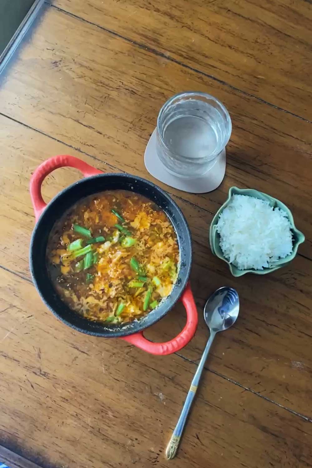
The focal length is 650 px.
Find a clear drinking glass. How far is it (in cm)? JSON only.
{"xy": [192, 133], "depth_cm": 70.6}
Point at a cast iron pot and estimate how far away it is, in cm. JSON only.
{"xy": [65, 204], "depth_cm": 64.7}
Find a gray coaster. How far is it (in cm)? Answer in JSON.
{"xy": [183, 182], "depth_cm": 69.4}
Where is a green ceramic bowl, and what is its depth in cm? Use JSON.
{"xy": [273, 203], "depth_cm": 67.8}
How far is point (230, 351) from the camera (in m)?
0.69
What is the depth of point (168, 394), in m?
0.68
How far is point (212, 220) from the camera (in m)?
0.68
